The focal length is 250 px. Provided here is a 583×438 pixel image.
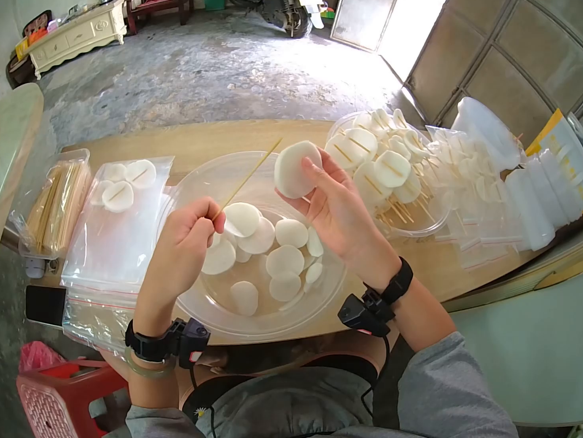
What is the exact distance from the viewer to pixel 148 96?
50.67 inches

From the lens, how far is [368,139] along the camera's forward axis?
1.037 feet

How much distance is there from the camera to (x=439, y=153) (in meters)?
0.425

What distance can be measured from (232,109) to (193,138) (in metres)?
0.993

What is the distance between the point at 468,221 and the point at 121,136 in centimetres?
72.4

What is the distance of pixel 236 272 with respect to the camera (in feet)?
1.136

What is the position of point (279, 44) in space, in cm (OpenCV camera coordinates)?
(-9.9, -153.6, 175.9)

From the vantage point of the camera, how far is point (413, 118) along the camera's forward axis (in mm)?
1617

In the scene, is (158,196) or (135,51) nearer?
(158,196)

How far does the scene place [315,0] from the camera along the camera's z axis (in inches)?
54.90

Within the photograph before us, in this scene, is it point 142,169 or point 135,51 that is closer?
point 142,169

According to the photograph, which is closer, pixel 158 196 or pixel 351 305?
pixel 351 305

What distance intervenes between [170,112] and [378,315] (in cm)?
149.5

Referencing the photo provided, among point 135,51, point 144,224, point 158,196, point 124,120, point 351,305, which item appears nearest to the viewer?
point 351,305

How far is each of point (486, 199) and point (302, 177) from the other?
372 millimetres

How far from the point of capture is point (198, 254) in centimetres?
20.7

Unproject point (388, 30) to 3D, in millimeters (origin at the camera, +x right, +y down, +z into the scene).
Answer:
(886, -1699, 1596)

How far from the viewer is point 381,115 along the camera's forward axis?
0.366 meters

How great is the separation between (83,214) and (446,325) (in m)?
0.572

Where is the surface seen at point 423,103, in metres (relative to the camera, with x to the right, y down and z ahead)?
(1.030, -0.892, 1.547)

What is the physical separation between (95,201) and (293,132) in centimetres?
40.1

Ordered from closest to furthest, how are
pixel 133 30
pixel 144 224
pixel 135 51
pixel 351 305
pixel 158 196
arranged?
pixel 351 305, pixel 144 224, pixel 158 196, pixel 135 51, pixel 133 30

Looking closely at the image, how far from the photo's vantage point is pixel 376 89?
1.625 meters
